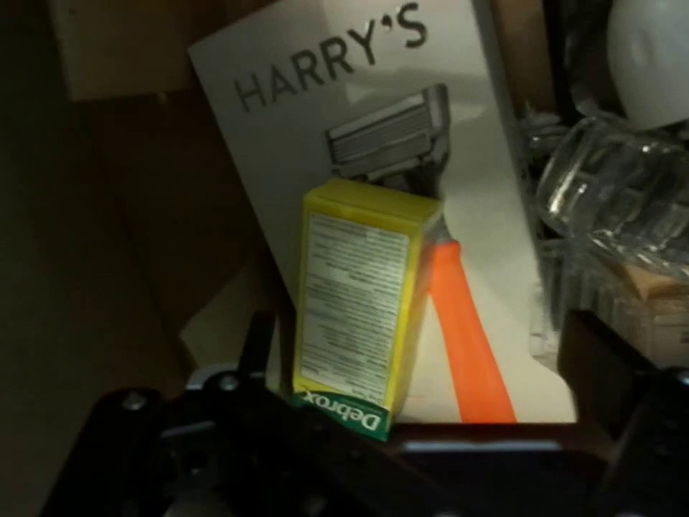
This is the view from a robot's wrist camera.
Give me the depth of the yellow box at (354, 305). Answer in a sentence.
The distance from the camera to the yellow box at (354, 305) comes out to 8.0 in.
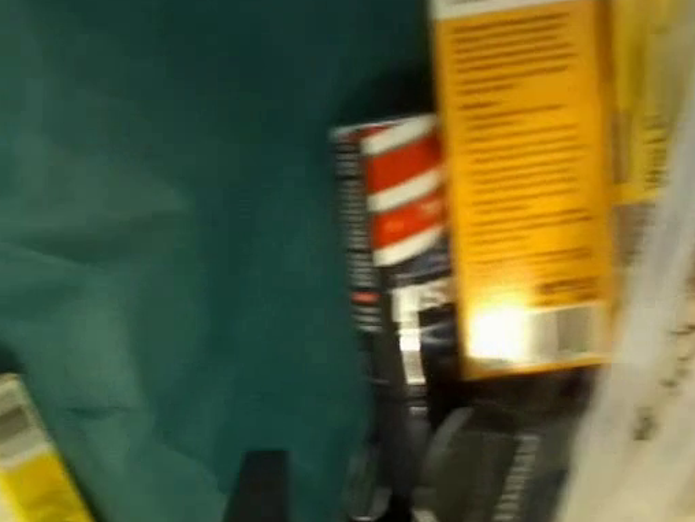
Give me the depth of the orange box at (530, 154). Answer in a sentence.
The distance from the camera to the orange box at (530, 154) comes out to 12.0 in.
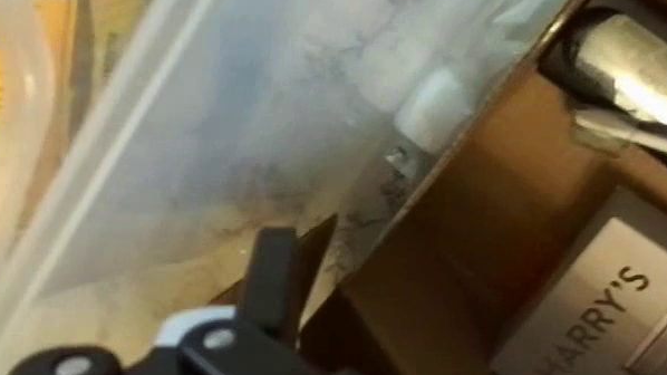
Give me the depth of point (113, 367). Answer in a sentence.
The distance from the camera to point (113, 367) comes out to 4.3 in.
